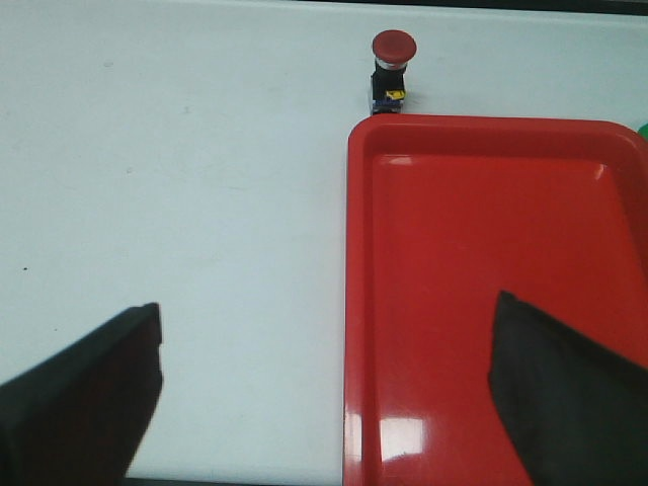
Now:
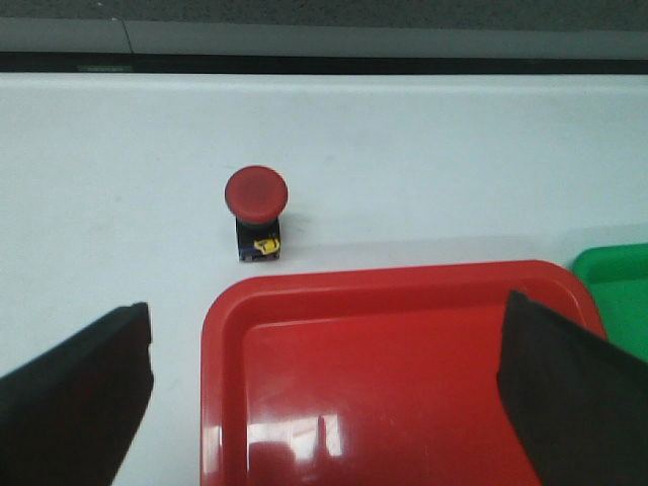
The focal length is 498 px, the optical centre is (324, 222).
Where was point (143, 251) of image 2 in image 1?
[302, 106]
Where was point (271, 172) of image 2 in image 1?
[405, 34]
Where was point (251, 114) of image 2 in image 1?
[381, 28]
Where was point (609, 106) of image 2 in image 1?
out of view
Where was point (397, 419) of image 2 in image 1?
[487, 223]
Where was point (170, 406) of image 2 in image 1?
[320, 197]
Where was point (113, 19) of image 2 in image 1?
out of view
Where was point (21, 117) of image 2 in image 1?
[222, 21]
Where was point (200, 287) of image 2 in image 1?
[342, 130]
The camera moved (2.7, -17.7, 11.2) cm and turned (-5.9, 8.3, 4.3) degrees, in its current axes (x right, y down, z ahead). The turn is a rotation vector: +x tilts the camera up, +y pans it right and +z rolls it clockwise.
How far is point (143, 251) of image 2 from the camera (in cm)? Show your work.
Match in image 1: (302, 106)
Lens distortion: small
With the camera's turn undone = (302, 106) rotated by (5.9, -8.3, -4.3) degrees = (216, 53)
Shift in y = 53 - 251 = -198 px
Pixels from centre = 53 - 222 = -169 px
Depth = (focal length * move down - pixels from centre * move ahead) / shift = (498 * (-17.7) - (-169) * 11.2) / (-198) = (-8814.6 - (-1892.8)) / (-198) = -6921.8 / (-198) = 35.0 cm
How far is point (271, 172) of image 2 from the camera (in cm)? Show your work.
Match in image 1: (405, 34)
Lens distortion: small
With the camera's turn undone = (405, 34) rotated by (5.9, -8.3, -4.3) degrees = (317, -28)
Shift in y = -28 - 172 = -200 px
Pixels from centre = -28 - 222 = -250 px
Depth = (focal length * move down - pixels from centre * move ahead) / shift = (498 * (-17.7) - (-250) * 11.2) / (-200) = (-8814.6 - (-2800)) / (-200) = -6014.6 / (-200) = 30.1 cm
